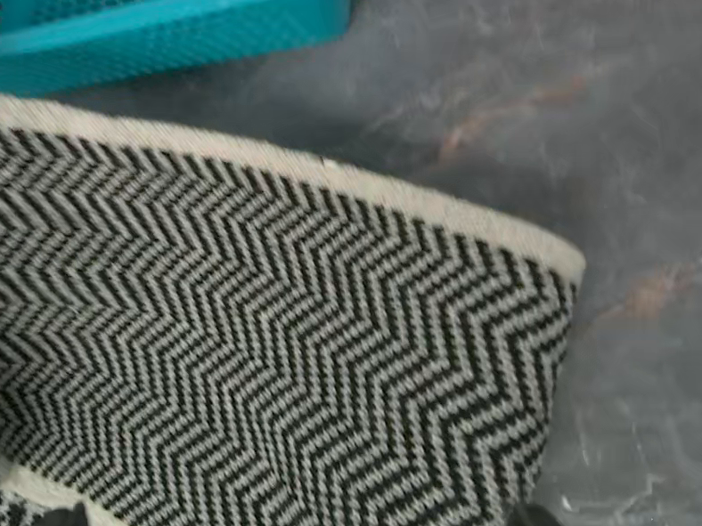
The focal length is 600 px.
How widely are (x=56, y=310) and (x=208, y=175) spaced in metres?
0.12

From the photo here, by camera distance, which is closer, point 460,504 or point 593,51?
point 460,504

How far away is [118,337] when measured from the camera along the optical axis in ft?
1.07

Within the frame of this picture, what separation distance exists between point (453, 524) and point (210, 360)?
0.468ft

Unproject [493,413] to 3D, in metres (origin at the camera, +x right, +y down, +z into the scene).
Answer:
(0.061, 0.061, 0.281)

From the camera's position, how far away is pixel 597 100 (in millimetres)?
303

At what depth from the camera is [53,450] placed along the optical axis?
36.3 centimetres

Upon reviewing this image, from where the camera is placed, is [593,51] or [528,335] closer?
[528,335]

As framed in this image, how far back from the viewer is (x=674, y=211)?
0.28 meters

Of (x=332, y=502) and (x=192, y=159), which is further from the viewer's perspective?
(x=332, y=502)

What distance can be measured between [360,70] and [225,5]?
106 mm

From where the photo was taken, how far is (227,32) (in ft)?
1.06

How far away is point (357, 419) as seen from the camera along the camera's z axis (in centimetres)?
29.7

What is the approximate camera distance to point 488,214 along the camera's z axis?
0.27 metres

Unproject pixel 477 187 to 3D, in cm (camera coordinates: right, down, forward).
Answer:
(6.4, -3.8, 31.5)

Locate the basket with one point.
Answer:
(109, 43)

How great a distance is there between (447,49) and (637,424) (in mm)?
196

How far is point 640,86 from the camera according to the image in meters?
0.30
